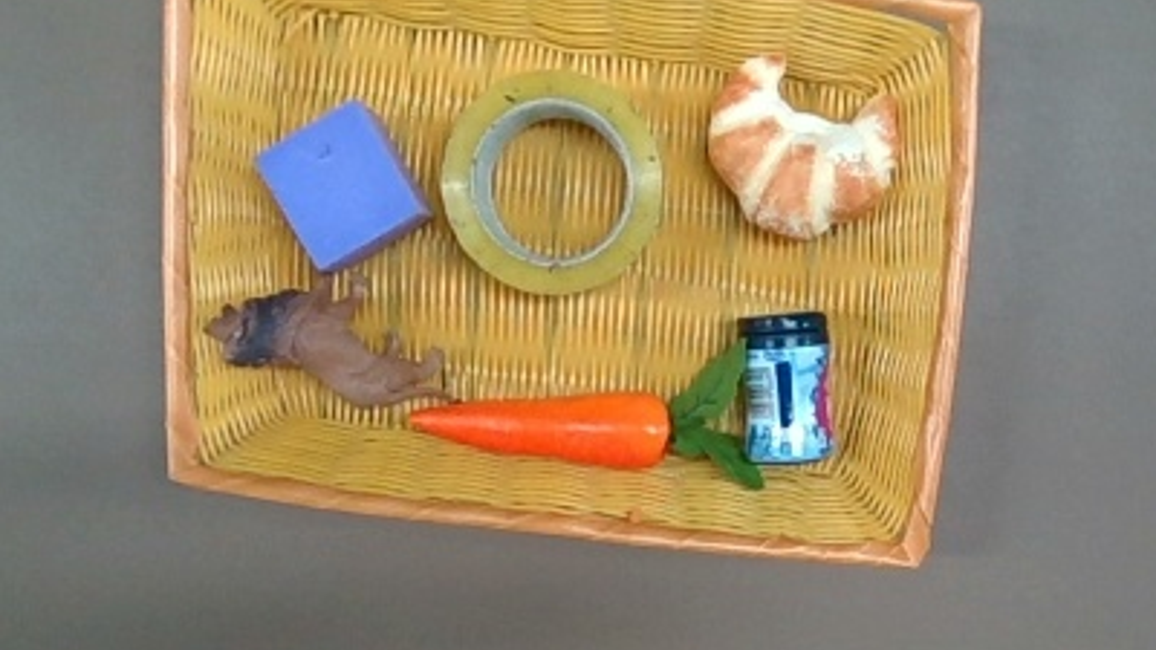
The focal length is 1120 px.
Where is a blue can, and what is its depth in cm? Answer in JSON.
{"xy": [787, 348], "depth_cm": 58.3}
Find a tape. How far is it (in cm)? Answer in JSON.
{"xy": [544, 96], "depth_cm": 55.6}
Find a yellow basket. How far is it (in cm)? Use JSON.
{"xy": [299, 15], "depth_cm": 58.4}
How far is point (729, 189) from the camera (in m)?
0.614
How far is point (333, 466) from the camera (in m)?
0.587
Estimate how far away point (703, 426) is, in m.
0.613
